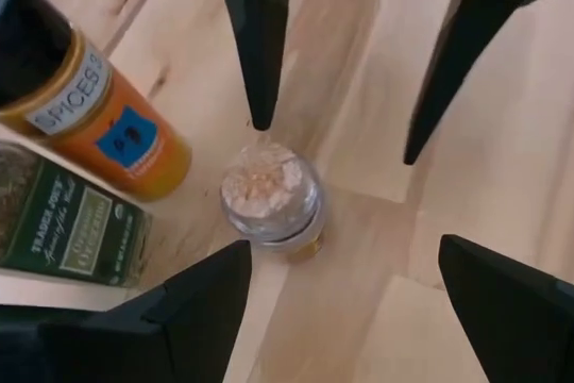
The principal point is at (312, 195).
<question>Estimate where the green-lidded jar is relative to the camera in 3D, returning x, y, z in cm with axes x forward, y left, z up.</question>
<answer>(13.1, 10.0, -1.3)</answer>
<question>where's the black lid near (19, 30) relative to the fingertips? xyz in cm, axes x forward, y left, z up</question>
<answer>(-0.4, 10.1, 7.0)</answer>
